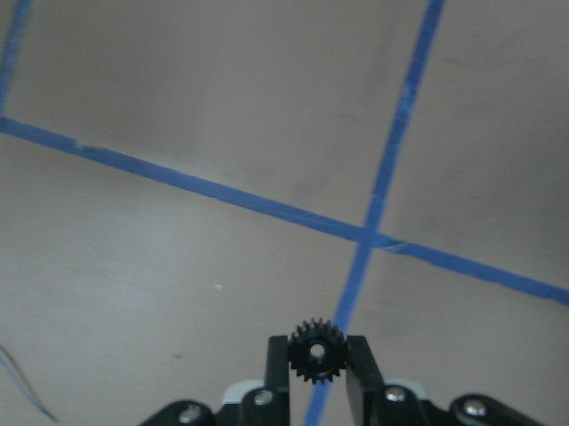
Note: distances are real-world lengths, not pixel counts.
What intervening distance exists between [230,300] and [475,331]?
0.505 feet

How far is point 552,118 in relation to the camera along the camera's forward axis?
0.810 ft

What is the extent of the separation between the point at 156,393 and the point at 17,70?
0.222 m

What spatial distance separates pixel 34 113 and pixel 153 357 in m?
0.171

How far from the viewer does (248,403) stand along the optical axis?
0.109 metres

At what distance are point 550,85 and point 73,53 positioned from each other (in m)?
0.290

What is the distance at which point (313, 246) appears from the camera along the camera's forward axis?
0.257 m

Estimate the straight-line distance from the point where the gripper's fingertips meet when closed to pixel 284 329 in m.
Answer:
0.103

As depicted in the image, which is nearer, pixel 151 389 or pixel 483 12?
pixel 483 12

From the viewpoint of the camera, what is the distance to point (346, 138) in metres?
0.252

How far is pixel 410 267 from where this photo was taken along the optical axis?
256mm

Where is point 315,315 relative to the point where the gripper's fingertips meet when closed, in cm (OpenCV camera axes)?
(0.6, 0.7, 10.0)

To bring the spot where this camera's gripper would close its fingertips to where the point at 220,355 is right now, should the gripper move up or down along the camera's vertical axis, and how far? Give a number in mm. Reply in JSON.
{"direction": "down", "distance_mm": 33}

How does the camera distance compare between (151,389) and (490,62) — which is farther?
(151,389)

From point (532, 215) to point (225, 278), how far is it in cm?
19.3

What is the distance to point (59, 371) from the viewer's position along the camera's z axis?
26.8 centimetres

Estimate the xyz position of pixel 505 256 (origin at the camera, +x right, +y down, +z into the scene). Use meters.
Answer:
(0.134, 0.027, 0.253)

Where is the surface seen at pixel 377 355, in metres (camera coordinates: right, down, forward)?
(0.057, 0.090, 0.260)

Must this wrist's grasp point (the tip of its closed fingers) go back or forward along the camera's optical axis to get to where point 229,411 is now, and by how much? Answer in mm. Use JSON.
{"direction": "back", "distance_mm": 54}

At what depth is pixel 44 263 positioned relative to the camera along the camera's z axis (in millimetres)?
263

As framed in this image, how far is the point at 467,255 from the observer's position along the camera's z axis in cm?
25.4

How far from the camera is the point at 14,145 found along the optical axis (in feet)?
0.848

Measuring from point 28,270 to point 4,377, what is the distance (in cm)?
7.5

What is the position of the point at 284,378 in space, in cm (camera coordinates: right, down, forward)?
(0.0, 4.9, 12.3)
